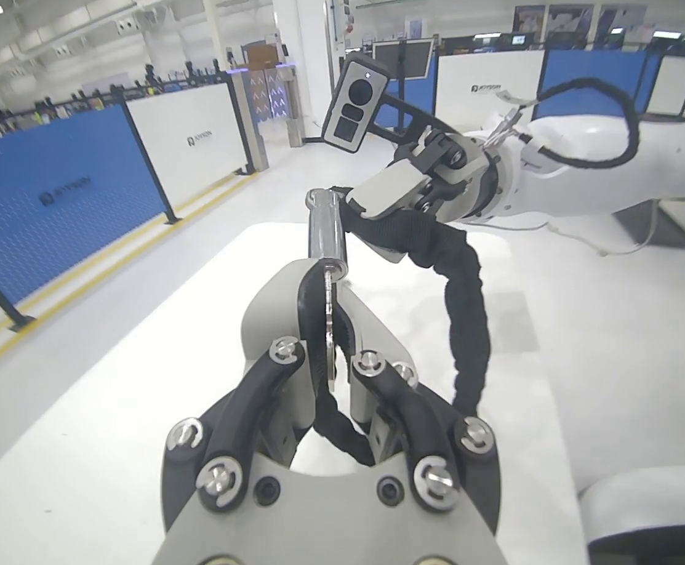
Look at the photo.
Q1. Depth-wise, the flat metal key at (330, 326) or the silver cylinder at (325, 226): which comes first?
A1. The flat metal key is the nearer one.

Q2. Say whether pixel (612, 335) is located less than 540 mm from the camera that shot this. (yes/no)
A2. no

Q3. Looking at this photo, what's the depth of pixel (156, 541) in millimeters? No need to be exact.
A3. Somewhere near 232 mm.

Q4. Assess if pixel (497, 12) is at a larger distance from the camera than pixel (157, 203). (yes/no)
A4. yes

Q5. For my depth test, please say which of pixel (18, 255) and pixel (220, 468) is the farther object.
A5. Pixel (18, 255) sits farther back.

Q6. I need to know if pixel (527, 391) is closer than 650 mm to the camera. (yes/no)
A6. yes

